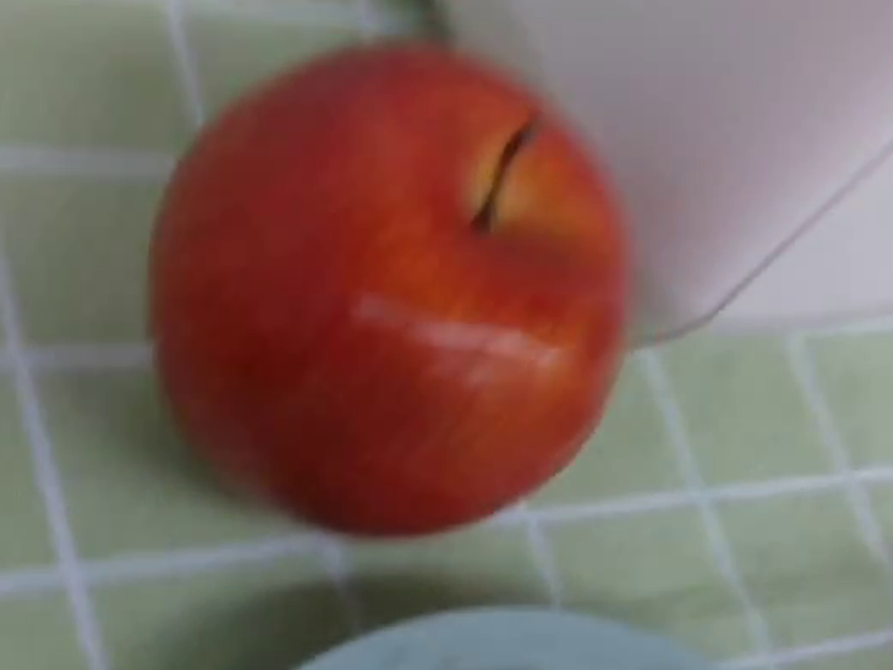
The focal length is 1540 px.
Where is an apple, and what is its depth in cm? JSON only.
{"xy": [388, 287], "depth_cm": 22.4}
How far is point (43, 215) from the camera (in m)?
0.295
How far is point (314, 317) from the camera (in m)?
0.225
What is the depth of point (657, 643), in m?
0.303
